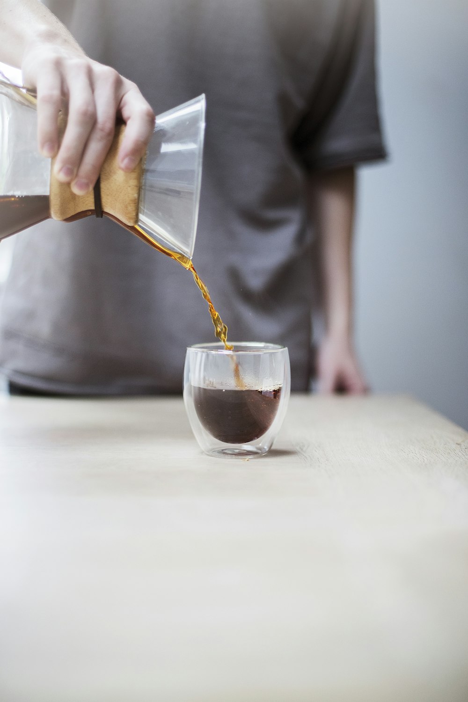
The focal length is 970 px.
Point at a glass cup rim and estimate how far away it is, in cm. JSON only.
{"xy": [245, 350], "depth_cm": 76.2}
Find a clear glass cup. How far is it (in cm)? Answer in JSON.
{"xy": [236, 397], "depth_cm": 70.9}
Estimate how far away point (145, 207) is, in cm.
70.7
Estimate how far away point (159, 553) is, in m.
0.541
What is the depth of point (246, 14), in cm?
105.2
